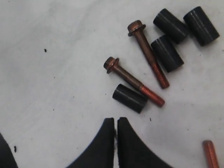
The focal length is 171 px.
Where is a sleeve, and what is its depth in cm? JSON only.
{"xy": [129, 98], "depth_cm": 17.2}
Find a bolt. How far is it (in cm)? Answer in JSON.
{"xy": [133, 81], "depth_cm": 17.7}
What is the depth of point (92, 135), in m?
0.20
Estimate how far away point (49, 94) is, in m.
0.21
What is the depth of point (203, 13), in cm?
15.4
